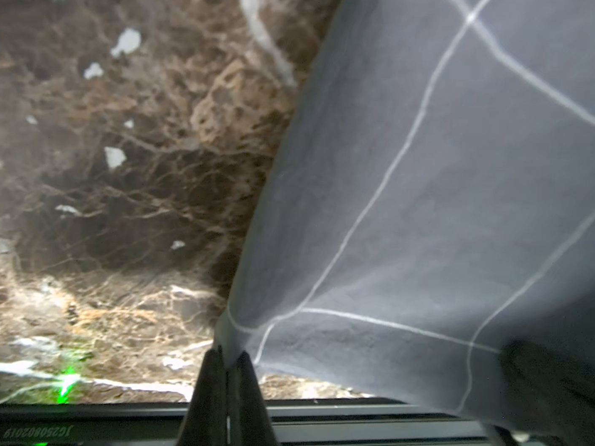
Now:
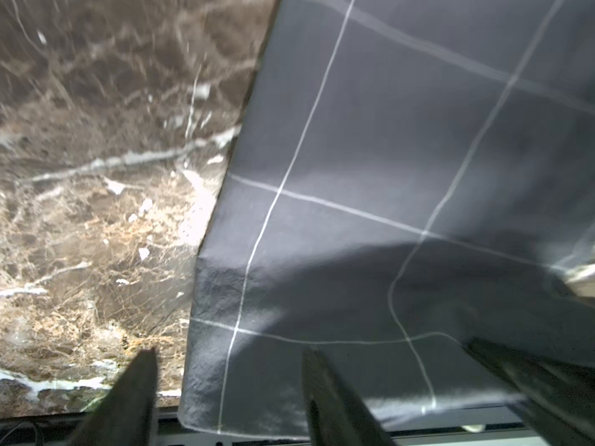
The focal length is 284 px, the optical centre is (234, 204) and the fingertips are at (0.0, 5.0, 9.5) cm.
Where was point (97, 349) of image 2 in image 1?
[21, 320]
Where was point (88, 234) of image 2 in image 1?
out of view
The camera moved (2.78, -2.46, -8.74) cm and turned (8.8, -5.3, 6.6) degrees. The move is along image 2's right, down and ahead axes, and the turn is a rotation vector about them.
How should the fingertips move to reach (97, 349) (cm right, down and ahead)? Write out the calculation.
Match in image 1: (21, 320)
Lens distortion: small, but non-square pixels can throw off triangulation
Depth by eye ~ 20.4 cm
Right of the camera ~ -9.9 cm
Down from the camera ~ 9.7 cm
From the fingertips = (right, down, depth) - fingertips = (-9.9, 9.7, 20.4) - (0.0, 5.0, 9.5) = (-9.9, 4.7, 10.9) cm
Between the fingers? no
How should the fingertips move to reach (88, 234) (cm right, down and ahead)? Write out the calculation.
Match in image 1: out of view, so can't triangulate
Depth by eye ~ 17.4 cm
Right of the camera = (x - centre x) * depth / focal length = (88 - 234) * 17.4 / 284 = -8.9 cm
Down from the camera = (y - centre y) * depth / focal length = (234 - 204) * 17.4 / 284 = 1.8 cm
From the fingertips = (right, down, depth) - fingertips = (-8.9, 1.8, 17.4) - (0.0, 5.0, 9.5) = (-8.9, -3.2, 7.9) cm
Between the fingers? no
